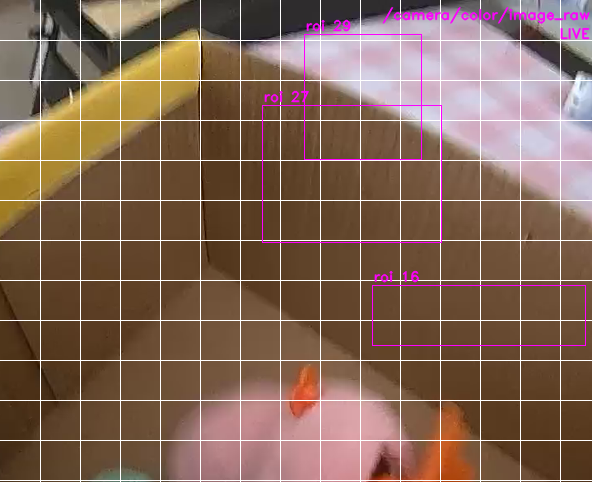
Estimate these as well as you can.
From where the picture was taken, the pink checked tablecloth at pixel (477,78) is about 422 mm away.
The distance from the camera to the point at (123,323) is 241 mm.
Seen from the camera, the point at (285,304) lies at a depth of 256 mm.
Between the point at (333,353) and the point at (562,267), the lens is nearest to the point at (562,267).
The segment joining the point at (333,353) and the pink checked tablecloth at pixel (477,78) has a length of 266 mm.
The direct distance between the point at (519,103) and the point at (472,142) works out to 71 mm.
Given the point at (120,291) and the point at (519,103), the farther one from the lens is the point at (519,103).
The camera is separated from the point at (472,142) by 365 mm.
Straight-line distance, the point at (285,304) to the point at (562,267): 127 mm.
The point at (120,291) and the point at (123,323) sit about 18 mm from each other.
